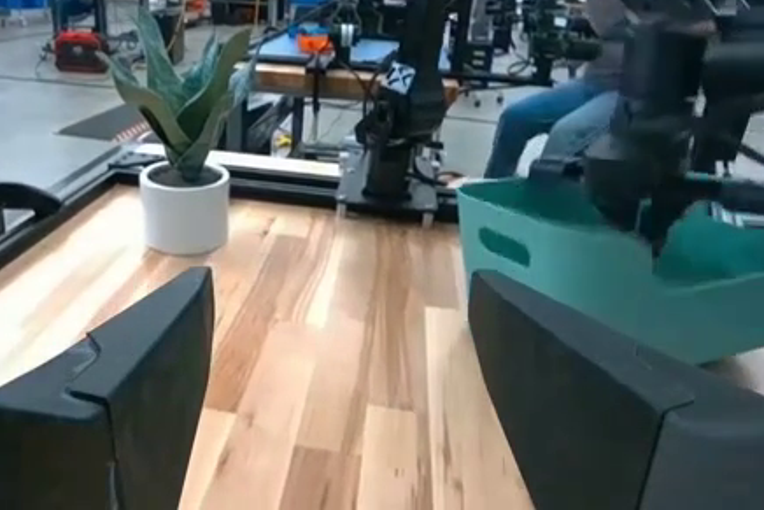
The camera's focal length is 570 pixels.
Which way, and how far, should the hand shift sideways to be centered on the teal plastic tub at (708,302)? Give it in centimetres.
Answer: right: 27.1 centimetres
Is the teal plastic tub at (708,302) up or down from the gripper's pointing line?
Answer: down
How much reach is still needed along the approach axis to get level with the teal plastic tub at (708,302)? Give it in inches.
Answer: 9.8 inches
